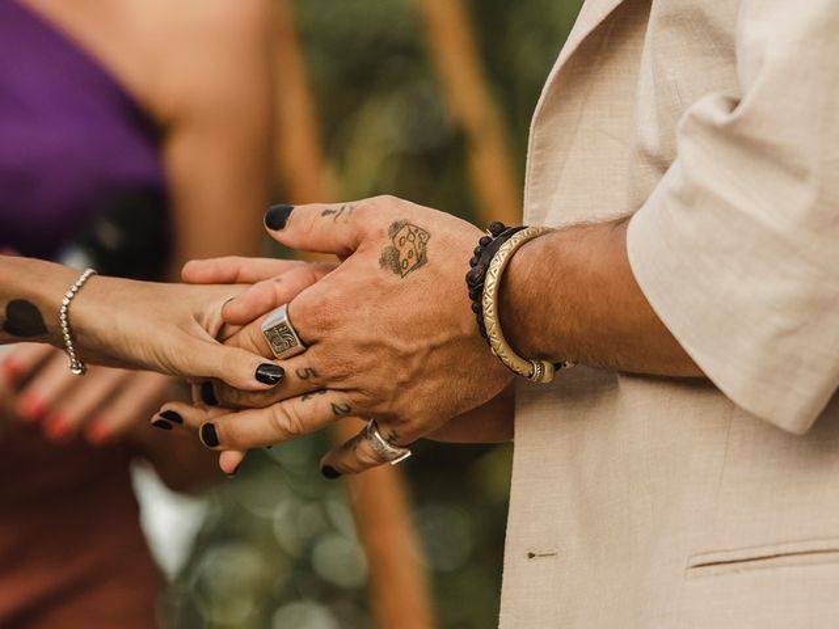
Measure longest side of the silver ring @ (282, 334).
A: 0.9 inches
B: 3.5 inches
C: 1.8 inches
A

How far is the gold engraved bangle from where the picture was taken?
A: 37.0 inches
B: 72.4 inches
A

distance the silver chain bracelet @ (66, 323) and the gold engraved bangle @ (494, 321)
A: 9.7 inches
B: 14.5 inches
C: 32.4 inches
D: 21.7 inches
A

